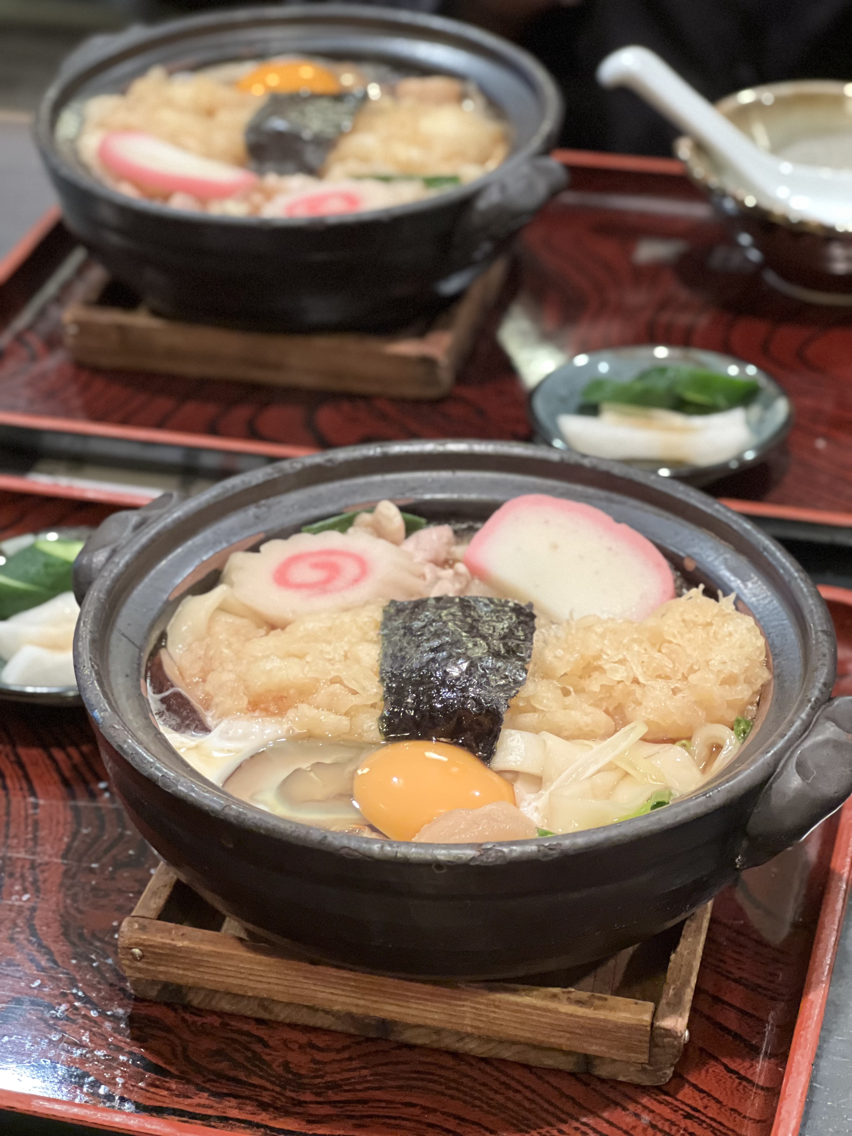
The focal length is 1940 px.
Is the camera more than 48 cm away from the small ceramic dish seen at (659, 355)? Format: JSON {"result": true}
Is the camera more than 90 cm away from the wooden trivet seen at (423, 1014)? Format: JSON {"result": false}
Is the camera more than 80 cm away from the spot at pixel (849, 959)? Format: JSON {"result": false}
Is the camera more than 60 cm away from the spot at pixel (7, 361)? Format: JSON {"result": true}
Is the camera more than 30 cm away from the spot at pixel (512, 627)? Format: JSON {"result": true}
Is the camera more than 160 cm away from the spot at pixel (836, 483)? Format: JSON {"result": false}
